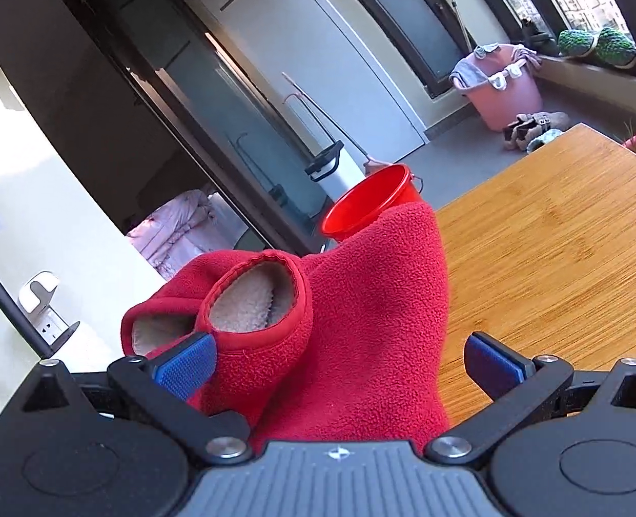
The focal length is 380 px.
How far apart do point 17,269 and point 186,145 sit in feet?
3.502

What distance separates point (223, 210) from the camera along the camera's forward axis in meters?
2.372

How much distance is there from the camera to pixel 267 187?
89.47 inches

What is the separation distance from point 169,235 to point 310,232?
0.747 meters

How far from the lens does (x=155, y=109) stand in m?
1.484

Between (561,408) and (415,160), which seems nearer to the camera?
(561,408)

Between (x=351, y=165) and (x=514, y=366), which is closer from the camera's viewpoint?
(x=514, y=366)

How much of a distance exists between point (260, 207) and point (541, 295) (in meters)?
1.598

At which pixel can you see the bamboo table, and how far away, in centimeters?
(592, 265), 17.1 centimeters

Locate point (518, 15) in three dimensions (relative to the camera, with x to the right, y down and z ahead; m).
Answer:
(1.111, -1.366, 1.619)

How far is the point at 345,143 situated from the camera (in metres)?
2.319

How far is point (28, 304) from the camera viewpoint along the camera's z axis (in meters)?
0.527

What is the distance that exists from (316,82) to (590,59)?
1598mm

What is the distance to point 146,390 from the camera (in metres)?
0.075

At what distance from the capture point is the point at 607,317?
143mm

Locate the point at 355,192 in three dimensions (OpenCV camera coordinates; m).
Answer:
(0.134, -0.234, 1.350)

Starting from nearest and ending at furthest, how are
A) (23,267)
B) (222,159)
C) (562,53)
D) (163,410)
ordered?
(163,410)
(23,267)
(562,53)
(222,159)

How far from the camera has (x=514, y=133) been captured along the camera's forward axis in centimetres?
139.1
